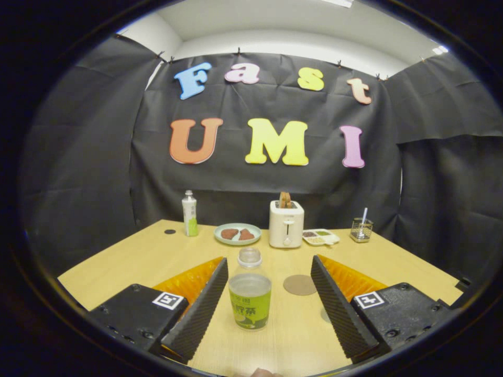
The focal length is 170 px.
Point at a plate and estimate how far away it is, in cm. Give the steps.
Position in the image: (238, 225)
Opposite edges: (214, 234), (261, 234)
Span in pixels = 261 − 214 = 47 px
Actual span ≈ 20.1 cm
Distance = focal length × actual span ÷ span in pixels = 170 × 20.1 ÷ 47 = 72.7 cm
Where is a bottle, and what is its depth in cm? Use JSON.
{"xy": [249, 284], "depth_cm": 17.3}
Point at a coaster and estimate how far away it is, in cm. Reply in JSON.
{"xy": [298, 283], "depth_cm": 37.3}
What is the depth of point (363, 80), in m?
0.931
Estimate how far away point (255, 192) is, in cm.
88.8
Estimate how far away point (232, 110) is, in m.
0.875
